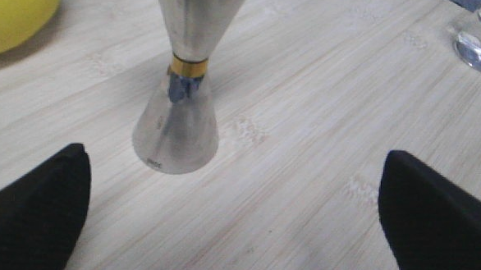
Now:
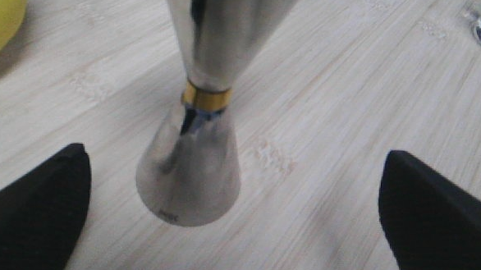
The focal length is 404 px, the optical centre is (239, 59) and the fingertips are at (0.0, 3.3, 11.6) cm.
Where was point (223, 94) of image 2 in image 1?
[200, 64]
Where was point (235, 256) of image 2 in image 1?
[204, 198]
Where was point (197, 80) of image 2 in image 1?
[179, 53]
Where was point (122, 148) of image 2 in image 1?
[124, 113]
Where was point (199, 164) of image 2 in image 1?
[180, 121]
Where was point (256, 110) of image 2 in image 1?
[241, 93]
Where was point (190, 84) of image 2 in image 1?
[175, 56]
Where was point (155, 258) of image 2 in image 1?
[138, 194]
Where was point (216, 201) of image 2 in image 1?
[194, 155]
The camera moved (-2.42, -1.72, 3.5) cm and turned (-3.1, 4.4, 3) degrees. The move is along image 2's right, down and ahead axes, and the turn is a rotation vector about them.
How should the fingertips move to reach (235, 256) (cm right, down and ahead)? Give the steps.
Match in image 1: (204, 198)
Lens distortion: small
Without the rotation = (204, 198) rotated by (3.1, -4.4, -3) degrees = (180, 178)
Disparity in y = 178 - 256 = -78 px
Pixels from centre = 178 - 59 = 119 px
Depth = (focal length * move down - pixels from centre * move ahead) / disparity = (404 * (-1.72) - 119 * 3.5) / (-78) = (-694.88 - 416.5) / (-78) = -1111.38 / (-78) = 14.2 cm
Right of the camera = (x - centre x) * depth / focal length = (235 - 239) * 14.2 / 404 = -0.1 cm
Down from the camera = (y - centre y) * depth / focal length = (256 - 59) * 14.2 / 404 = 6.9 cm
From the fingertips = (right, down, depth) - fingertips = (-0.1, 6.9, 14.2) - (0.0, 3.3, 11.6) = (-0.1, 3.6, 2.6) cm
Between the fingers? no
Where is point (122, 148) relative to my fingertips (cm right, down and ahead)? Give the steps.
Match in image 1: (124, 113)
Lens distortion: small
Without the rotation = (124, 113) rotated by (3.1, -4.4, -3) degrees = (93, 99)
Disparity in y = 99 - 148 = -49 px
Pixels from centre = 99 - 59 = 40 px
Depth = (focal length * move down - pixels from centre * move ahead) / disparity = (404 * (-1.72) - 40 * 3.5) / (-49) = (-694.88 - 140) / (-49) = -834.88 / (-49) = 17.0 cm
Right of the camera = (x - centre x) * depth / focal length = (122 - 239) * 17.0 / 404 = -4.9 cm
Down from the camera = (y - centre y) * depth / focal length = (148 - 59) * 17.0 / 404 = 3.7 cm
From the fingertips = (right, down, depth) - fingertips = (-4.9, 3.7, 17.0) - (0.0, 3.3, 11.6) = (-4.9, 0.4, 5.4) cm
Between the fingers? no
